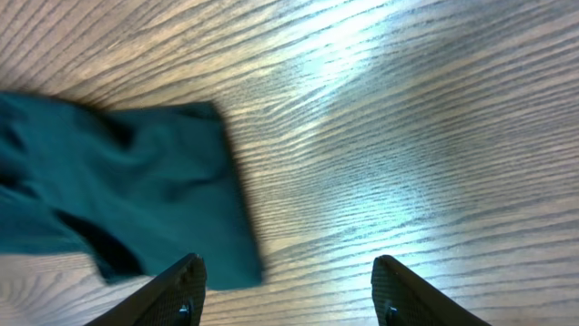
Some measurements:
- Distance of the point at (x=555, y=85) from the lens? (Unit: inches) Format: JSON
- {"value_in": 5.2}
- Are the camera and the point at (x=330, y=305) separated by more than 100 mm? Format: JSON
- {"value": true}
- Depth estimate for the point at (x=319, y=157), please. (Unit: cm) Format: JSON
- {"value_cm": 18.0}
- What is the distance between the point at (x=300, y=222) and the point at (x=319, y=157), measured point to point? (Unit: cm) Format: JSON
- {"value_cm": 5.1}
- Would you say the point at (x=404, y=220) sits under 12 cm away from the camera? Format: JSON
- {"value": false}
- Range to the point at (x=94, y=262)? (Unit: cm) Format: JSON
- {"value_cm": 28.4}
